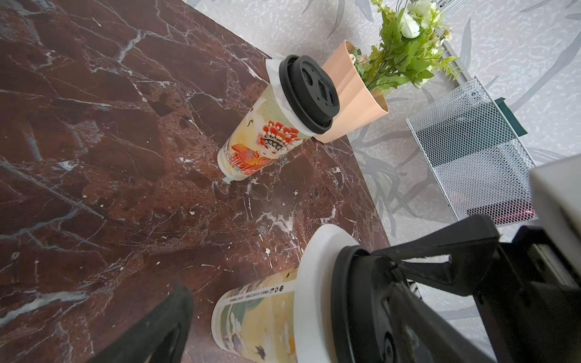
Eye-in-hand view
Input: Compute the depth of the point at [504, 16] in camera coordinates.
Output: 568 millimeters
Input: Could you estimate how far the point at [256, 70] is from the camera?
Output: 511 millimeters
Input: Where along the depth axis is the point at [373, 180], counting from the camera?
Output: 792 millimeters
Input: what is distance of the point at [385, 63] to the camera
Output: 474 millimeters
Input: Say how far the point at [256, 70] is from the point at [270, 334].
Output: 518 millimeters
